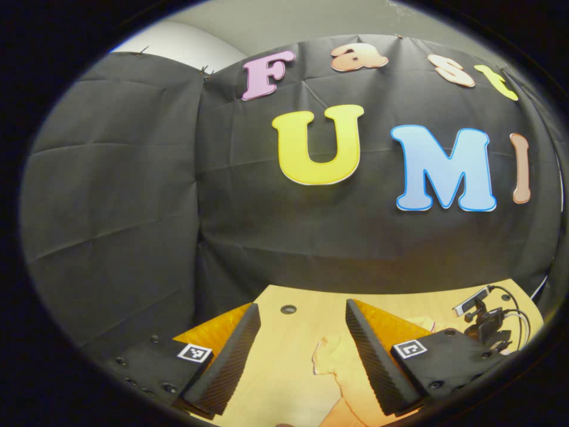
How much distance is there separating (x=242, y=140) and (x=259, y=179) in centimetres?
25.2

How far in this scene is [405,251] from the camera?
1.809 feet

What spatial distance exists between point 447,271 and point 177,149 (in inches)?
54.47

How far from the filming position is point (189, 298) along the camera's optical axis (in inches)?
31.16

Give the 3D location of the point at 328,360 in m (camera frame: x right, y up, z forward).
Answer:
(0.096, -0.426, 0.333)

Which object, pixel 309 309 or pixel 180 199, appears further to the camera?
pixel 180 199

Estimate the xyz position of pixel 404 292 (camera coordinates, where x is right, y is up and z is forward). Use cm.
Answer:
(45.7, -35.0, 56.1)

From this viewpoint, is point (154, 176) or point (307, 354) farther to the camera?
point (154, 176)

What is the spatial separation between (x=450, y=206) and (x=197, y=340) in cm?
73.6

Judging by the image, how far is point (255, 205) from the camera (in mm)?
787

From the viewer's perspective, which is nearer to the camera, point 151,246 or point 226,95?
point 151,246

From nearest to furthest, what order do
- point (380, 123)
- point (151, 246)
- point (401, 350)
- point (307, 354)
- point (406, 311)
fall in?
point (401, 350) < point (307, 354) < point (406, 311) < point (380, 123) < point (151, 246)

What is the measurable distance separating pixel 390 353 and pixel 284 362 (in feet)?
1.54

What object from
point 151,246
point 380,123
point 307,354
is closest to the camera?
point 307,354

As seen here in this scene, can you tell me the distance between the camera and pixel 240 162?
0.81 meters

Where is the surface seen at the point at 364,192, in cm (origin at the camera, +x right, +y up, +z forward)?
(27.4, 8.4, 60.3)

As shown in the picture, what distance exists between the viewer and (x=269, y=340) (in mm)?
445

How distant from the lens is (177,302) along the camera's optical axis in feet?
2.37

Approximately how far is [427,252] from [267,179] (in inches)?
27.35

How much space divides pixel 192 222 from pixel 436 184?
1097 mm

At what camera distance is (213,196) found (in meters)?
0.89

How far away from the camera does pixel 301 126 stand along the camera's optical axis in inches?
27.37
